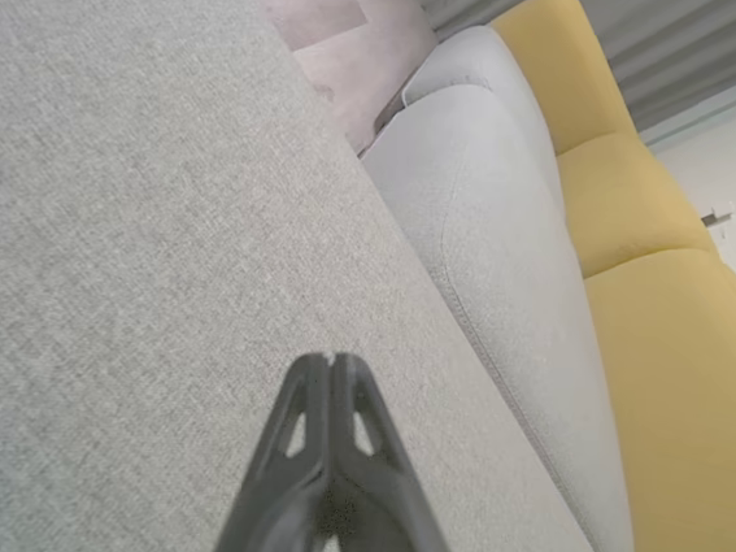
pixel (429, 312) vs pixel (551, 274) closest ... pixel (429, 312)
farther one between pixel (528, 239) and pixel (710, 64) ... pixel (710, 64)
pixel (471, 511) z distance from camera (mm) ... 295
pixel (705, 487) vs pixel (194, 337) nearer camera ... pixel (194, 337)
